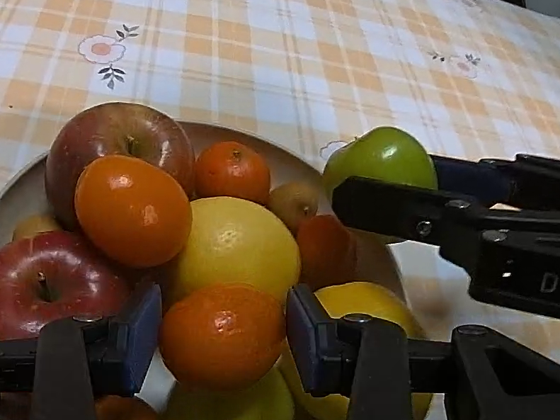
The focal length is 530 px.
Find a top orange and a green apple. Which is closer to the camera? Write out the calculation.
Top orange: pixel (132, 209), depth: about 16.7 cm
Green apple: pixel (387, 154), depth: about 19.1 cm
Depths: 16.7 < 19.1
Answer: top orange
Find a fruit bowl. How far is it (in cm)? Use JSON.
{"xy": [21, 199], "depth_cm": 22.3}
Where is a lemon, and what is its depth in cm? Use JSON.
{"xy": [238, 244], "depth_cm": 19.0}
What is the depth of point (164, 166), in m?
0.21
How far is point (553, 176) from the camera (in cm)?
19.2
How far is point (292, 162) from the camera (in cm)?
27.2
